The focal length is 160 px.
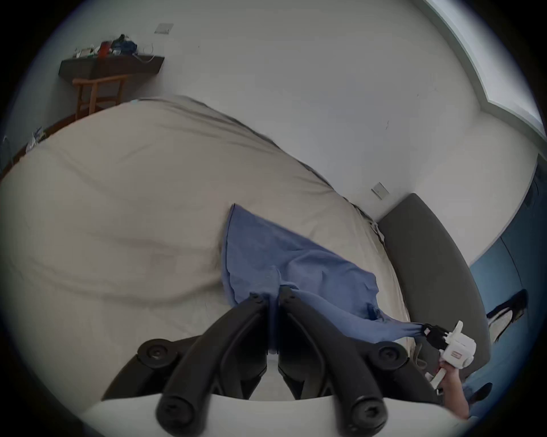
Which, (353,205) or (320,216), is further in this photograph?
(353,205)

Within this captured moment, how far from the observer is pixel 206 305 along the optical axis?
0.797ft

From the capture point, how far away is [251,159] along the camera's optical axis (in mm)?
691

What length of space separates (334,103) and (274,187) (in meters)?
0.732

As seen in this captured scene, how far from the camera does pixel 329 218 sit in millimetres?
769

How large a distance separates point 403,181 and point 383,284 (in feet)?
3.035

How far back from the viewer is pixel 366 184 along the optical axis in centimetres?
115.1

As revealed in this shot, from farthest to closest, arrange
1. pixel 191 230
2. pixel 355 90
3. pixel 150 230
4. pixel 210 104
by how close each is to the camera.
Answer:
pixel 210 104 > pixel 355 90 > pixel 191 230 > pixel 150 230

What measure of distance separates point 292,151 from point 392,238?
106.9 centimetres

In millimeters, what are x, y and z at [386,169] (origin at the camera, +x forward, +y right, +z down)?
(1039, 892, -392)

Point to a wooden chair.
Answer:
(97,91)

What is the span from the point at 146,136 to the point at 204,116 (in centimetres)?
45.1

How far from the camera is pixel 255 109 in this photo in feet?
2.948

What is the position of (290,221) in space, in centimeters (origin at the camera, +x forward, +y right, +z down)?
(55.3, 5.7, 0.9)

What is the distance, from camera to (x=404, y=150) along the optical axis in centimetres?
90.9

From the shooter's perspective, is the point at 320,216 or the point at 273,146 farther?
the point at 273,146

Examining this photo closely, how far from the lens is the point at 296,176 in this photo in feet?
2.853

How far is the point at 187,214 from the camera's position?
335mm
